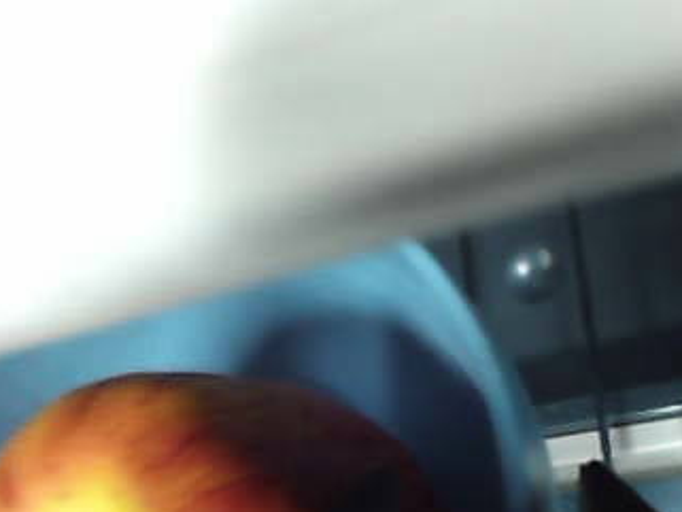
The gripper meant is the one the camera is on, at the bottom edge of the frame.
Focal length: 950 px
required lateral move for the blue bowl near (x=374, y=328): Left.
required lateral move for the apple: Left.
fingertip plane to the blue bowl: 3.7 centimeters.
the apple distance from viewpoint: 12.1 centimeters.
